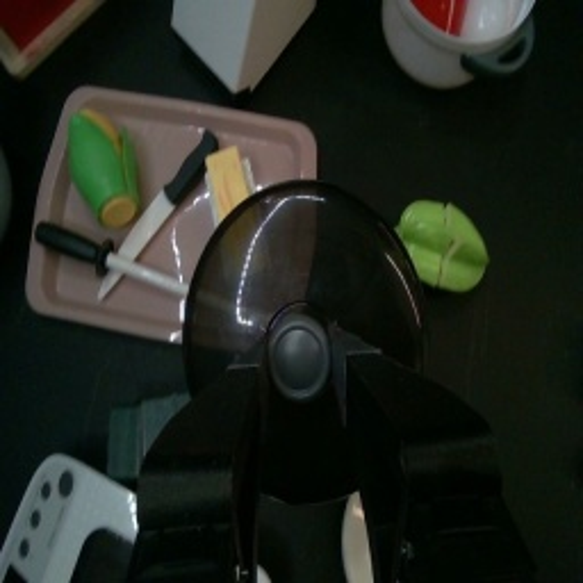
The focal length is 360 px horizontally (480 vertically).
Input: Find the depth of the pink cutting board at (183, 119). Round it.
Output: The depth is 30 centimeters.
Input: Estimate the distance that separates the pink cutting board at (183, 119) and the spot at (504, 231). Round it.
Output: Around 28 centimeters.
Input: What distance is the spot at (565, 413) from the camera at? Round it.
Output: About 28 centimeters from the camera.
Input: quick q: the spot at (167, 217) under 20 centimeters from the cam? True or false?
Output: False
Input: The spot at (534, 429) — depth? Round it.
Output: Roughly 28 centimeters from the viewpoint.
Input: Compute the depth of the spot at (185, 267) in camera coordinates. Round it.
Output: I'd say 28 centimeters.
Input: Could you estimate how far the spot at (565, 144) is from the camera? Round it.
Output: Close to 31 centimeters.
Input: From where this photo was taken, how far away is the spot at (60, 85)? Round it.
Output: It's roughly 31 centimeters from the lens.
